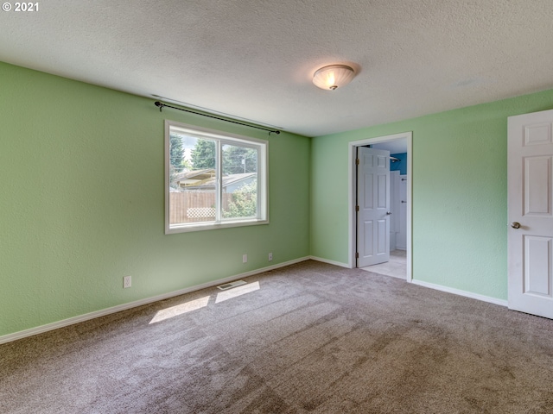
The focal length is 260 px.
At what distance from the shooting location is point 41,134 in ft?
7.66

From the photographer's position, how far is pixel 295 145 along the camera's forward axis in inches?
184

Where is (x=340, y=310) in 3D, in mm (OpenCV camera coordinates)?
(695, 1131, 2818)

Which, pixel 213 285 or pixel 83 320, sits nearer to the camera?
pixel 83 320

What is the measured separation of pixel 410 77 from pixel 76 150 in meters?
3.28

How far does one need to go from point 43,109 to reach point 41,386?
88.5 inches

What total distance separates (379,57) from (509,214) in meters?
2.25

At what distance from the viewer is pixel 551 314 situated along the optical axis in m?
2.56

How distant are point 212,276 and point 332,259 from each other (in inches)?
86.9

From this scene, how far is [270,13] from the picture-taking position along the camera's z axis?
1596 millimetres

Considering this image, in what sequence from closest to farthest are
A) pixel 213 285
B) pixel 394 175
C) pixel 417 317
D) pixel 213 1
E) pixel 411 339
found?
pixel 213 1 < pixel 411 339 < pixel 417 317 < pixel 213 285 < pixel 394 175

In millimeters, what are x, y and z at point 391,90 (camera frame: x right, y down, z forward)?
(1216, -1225, 2713)

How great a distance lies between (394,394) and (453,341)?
980 millimetres

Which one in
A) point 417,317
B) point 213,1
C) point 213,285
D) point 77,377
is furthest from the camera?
point 213,285

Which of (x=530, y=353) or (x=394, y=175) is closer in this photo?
(x=530, y=353)

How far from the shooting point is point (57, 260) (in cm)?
242

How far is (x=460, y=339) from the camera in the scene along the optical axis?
2.24m

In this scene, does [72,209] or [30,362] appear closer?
[30,362]

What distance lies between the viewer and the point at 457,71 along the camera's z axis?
2285mm

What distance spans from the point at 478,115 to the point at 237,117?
3.06 meters

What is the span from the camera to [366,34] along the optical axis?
1774 mm

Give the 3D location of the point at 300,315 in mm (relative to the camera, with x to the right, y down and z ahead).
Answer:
(249, 1135, 2693)

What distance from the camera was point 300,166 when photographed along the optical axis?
479 centimetres
